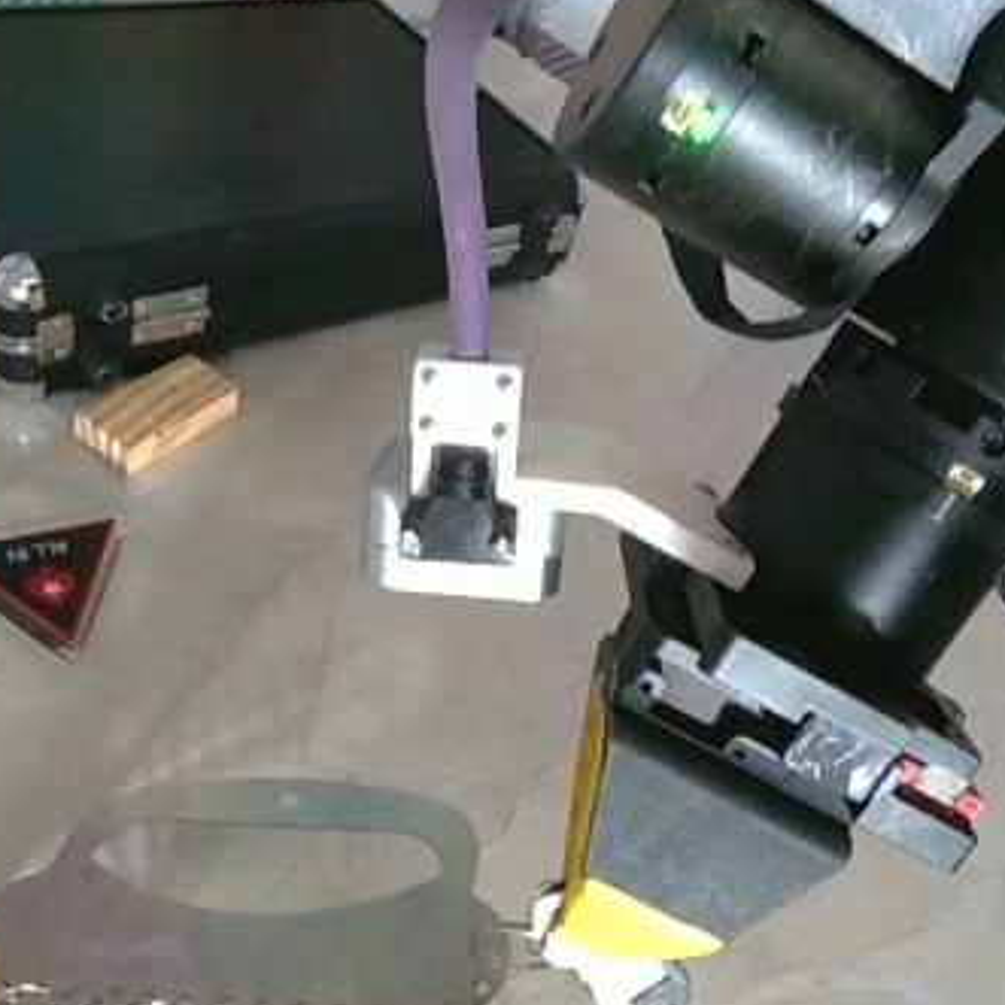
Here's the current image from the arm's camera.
Which way must the camera pan, right or left, for the red-and-black triangular tag at (37,572) to arrive at the middle of the frame?
left
Compared with the red-and-black triangular tag at (37,572), does the small tan block at (153,417) have more room between it and the photo's bottom edge?
yes
The small tan block at (153,417) would fall on which page of a book spread, right or left, if the image is printed mirrored?
right
